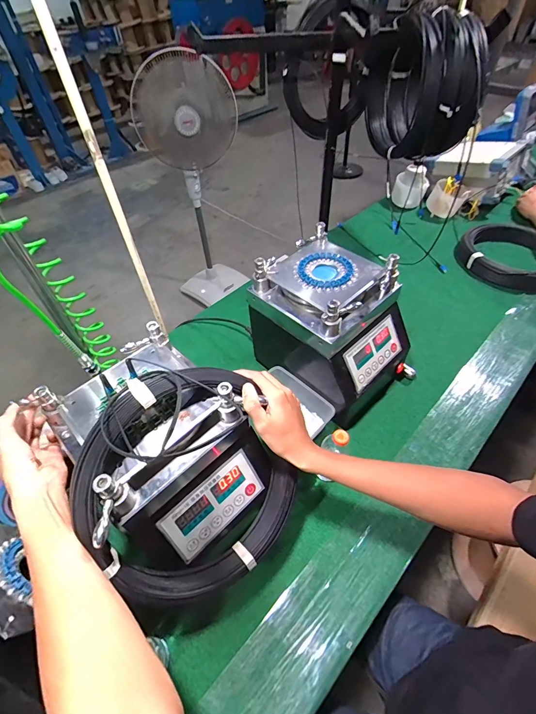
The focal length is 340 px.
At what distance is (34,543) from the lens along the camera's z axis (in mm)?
359

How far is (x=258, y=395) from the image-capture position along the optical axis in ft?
1.510

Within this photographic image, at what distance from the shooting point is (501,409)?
747 mm

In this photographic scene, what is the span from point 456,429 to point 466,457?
0.059 m

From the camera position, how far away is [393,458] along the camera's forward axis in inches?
27.23

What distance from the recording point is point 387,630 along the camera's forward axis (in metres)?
0.588

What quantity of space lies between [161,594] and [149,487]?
12.7 centimetres

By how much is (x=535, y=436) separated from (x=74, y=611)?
1757 mm

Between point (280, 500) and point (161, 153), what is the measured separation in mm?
1765

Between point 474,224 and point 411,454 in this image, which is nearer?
point 411,454

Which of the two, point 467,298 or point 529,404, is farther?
point 529,404

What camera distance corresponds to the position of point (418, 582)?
1.189 meters

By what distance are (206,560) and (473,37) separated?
4.011 feet

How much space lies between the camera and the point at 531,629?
1.973 feet

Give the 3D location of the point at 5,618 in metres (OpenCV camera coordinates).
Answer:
(-0.326, 0.324, 0.423)

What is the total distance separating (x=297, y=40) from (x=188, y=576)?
124.6 cm

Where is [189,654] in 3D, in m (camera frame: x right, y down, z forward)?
(-0.115, 0.437, 0.500)

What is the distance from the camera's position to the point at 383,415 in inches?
29.43

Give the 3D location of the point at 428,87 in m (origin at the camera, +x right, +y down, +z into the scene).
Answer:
(0.389, -0.654, 0.828)

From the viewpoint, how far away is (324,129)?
1.038 metres

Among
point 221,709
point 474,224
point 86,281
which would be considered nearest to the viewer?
point 221,709

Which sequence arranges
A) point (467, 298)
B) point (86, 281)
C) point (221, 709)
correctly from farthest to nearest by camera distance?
point (86, 281) → point (467, 298) → point (221, 709)

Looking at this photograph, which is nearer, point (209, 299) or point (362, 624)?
point (362, 624)
